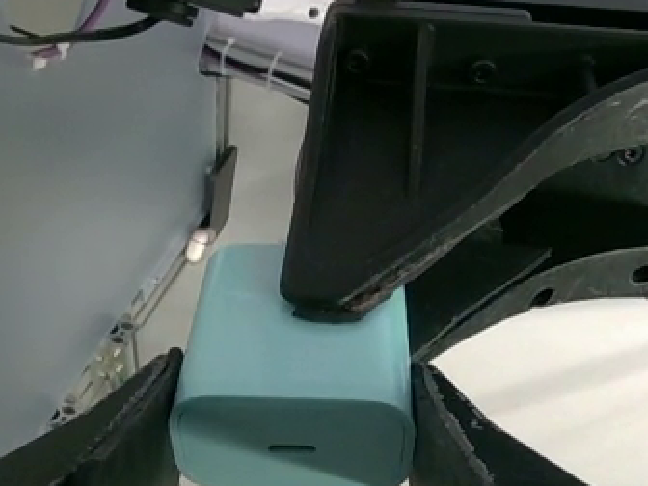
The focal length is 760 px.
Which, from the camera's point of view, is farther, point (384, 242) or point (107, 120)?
point (107, 120)

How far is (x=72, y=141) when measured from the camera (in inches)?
24.38

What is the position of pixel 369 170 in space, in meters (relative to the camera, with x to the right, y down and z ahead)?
(0.010, -0.016, 0.165)

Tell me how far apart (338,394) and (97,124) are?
0.583m

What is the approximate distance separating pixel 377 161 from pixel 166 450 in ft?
0.255

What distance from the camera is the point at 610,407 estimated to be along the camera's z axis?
96.8 cm

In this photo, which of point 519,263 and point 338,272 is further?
point 519,263

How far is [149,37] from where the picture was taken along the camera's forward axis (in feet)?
2.293

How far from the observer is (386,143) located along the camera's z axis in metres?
0.170

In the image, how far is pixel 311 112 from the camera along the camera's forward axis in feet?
0.563

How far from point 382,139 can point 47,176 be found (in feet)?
1.598

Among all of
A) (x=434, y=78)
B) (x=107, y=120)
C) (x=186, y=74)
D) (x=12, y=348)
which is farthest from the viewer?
(x=186, y=74)

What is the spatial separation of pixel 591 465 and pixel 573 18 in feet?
3.195

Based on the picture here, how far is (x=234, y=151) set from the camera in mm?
966

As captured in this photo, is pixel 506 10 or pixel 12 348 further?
pixel 12 348

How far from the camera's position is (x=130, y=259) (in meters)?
0.809

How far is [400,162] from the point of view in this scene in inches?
6.56

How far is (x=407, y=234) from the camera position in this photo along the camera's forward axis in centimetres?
15.1

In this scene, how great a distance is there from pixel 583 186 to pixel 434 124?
0.043 metres

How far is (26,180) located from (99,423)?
1.688 ft

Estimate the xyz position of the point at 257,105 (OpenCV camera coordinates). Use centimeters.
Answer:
(-8.0, -16.6, 92.4)

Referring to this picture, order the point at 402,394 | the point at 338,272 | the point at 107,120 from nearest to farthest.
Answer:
the point at 402,394 < the point at 338,272 < the point at 107,120

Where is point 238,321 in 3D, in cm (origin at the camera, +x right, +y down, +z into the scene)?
(-1.5, 1.4, 13.6)
